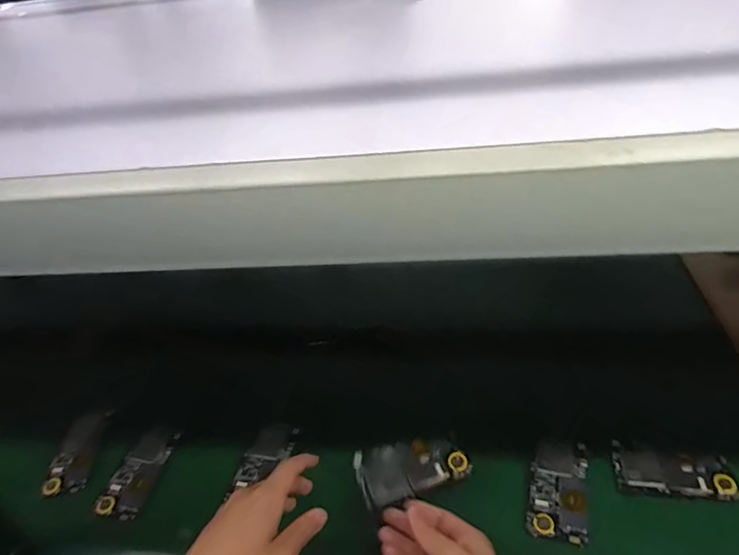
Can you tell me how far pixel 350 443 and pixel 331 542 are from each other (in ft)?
0.388

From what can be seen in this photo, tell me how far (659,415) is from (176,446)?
2.050 ft

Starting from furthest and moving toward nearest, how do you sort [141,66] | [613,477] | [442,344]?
1. [141,66]
2. [442,344]
3. [613,477]

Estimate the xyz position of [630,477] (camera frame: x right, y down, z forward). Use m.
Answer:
(0.295, 0.226, 0.569)

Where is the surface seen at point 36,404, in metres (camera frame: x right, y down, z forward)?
(-0.530, 0.202, 0.800)

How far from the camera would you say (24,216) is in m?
0.268

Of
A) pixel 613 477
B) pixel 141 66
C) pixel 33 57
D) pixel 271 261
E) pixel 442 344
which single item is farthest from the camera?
pixel 141 66

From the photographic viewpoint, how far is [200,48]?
895 millimetres

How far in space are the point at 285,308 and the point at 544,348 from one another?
18.59 inches

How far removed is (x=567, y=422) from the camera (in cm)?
62.0

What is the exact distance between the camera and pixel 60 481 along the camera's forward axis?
666 mm

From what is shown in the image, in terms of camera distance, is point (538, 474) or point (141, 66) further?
point (141, 66)

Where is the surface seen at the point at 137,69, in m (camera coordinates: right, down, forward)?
(-0.407, -0.364, 0.882)

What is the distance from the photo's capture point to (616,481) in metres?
0.571

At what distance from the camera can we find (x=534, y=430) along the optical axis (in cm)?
62.9

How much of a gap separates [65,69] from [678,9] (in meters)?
0.879

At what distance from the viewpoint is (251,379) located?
89.6 centimetres

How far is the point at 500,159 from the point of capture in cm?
24.1

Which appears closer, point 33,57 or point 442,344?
point 442,344

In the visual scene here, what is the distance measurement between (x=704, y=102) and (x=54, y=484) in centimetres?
79.9

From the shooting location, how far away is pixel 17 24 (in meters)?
0.751

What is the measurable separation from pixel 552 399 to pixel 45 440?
2.447ft

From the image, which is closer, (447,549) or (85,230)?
(85,230)
